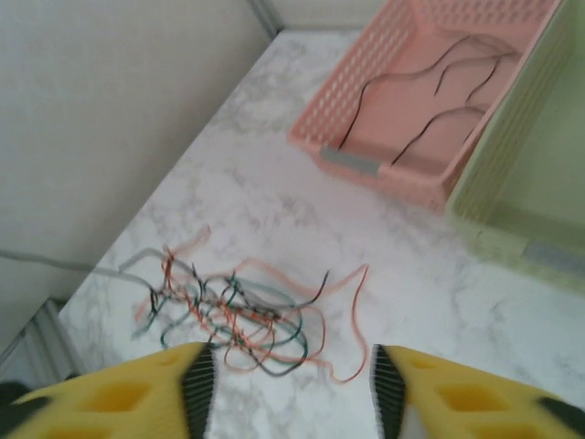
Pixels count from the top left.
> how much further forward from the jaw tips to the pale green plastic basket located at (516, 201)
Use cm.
Approx. 25.5cm.
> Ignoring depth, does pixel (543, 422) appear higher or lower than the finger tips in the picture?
Lower.
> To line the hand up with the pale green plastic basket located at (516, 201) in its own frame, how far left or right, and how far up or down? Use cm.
Right by 21.5cm, then down by 6.1cm.
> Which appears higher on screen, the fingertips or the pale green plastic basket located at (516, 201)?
The pale green plastic basket located at (516, 201).
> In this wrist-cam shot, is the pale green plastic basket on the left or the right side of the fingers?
Right.
